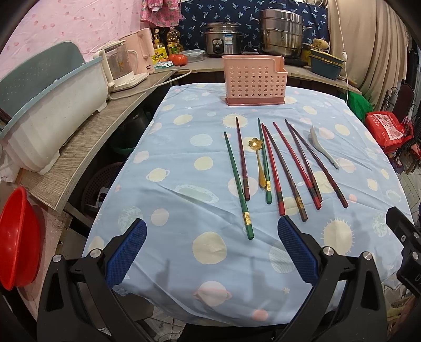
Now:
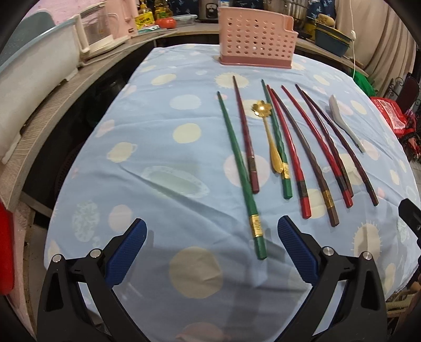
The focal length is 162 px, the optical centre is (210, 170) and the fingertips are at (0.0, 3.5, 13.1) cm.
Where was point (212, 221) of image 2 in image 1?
[220, 216]
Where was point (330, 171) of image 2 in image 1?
[303, 185]
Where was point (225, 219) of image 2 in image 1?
[228, 215]
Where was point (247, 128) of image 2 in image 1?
[244, 159]
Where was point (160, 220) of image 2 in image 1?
[186, 216]
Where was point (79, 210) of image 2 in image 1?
[125, 213]
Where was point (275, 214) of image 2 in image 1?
[260, 212]
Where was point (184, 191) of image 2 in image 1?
[203, 199]
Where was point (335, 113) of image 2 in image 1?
[314, 140]
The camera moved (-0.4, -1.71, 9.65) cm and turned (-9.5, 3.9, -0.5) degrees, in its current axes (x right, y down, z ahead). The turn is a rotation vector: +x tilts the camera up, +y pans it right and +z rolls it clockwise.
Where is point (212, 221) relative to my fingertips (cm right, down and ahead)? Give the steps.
Same point in image 1: (220, 216)
Lens distortion: small
Without the rotation = (220, 216) rotated by (9.5, -3.9, 0.5) degrees = (209, 188)
Parallax in y = 188 - 221 = -33 px
Pixels from centre = 188 - 170 = 18 px
Depth = (focal length × move down - pixels from centre × move ahead) / parallax = (162 × (-1.71) - 18 × 9.65) / (-33) = (-277.02 - 173.7) / (-33) = -450.72 / (-33) = 13.7 cm
Right of the camera = (x - centre x) × depth / focal length = (212 - 210) × 13.7 / 162 = 0.2 cm
Down from the camera = (y - centre y) × depth / focal length = (221 - 170) × 13.7 / 162 = 4.3 cm
Offset = (right, down, depth) - fingertips = (0.2, 4.3, 13.7) - (0.0, 3.5, 13.1) = (0.2, 0.8, 0.6) cm
Would closing now pinch that exact spot? maybe
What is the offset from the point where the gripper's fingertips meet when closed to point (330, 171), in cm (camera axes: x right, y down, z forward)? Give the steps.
Same point in image 1: (303, 185)
Lens distortion: too large to triangulate
Depth ≈ 15.9 cm
Right of the camera ≈ 14.6 cm
Down from the camera ≈ 0.1 cm
Offset = (right, down, depth) - fingertips = (14.6, 0.1, 15.9) - (0.0, 3.5, 13.1) = (14.6, -3.4, 2.8) cm
Would closing now pinch that exact spot? no
